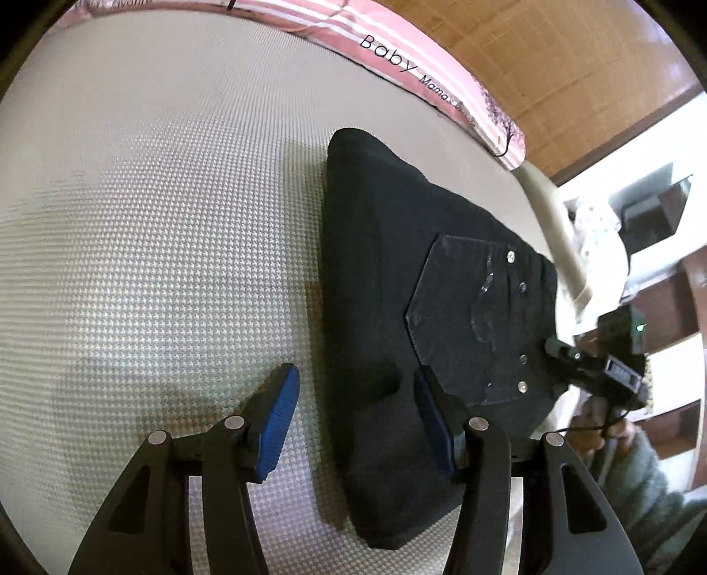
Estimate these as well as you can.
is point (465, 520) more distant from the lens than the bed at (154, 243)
no
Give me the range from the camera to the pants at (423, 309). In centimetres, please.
14.5 centimetres
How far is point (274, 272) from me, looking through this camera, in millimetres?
135 millimetres
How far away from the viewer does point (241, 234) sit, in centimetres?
13.0 centimetres
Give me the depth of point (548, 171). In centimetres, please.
65.9 centimetres
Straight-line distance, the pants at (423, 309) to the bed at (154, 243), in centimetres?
14.3 centimetres
